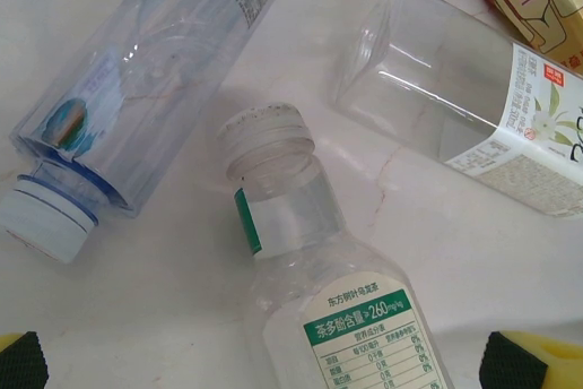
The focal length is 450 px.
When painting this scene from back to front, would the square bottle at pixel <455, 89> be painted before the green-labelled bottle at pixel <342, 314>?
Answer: yes
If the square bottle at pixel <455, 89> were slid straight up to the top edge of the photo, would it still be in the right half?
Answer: yes
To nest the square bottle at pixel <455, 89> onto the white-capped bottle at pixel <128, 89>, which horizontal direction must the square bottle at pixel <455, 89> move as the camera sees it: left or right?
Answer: left
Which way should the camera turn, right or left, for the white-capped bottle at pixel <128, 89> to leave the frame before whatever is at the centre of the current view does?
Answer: right
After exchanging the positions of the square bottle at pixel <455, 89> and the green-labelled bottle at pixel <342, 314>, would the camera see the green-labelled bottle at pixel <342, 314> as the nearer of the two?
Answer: no
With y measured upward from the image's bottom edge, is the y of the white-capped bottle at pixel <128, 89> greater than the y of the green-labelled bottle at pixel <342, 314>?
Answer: yes
